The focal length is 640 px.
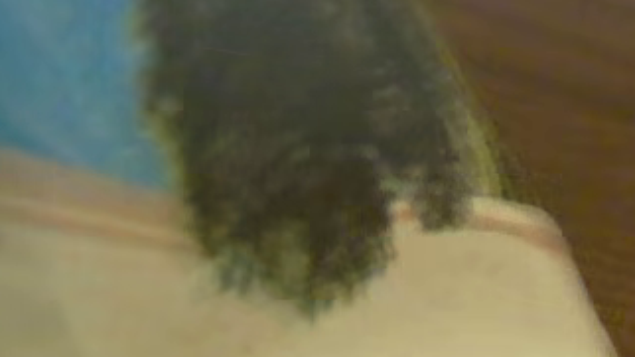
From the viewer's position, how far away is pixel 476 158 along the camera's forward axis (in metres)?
0.187

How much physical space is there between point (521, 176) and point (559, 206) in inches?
0.53

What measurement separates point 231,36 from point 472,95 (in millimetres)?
75

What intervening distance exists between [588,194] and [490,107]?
0.037 m

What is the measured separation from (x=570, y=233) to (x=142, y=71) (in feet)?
0.447

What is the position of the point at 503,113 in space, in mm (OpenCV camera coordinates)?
(54, -19, 188)

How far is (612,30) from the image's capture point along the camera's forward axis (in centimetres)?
18.7

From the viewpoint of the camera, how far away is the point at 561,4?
0.189m

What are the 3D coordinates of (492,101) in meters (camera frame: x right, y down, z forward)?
(0.051, -0.022, 0.188)

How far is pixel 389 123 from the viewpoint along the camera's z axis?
0.190m

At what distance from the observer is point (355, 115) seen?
0.629 feet

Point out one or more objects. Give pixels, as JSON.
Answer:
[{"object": "bag", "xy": [172, 350]}]

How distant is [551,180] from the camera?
18.5 centimetres

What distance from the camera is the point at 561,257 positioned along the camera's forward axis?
18.3 cm

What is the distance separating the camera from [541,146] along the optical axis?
7.32 inches
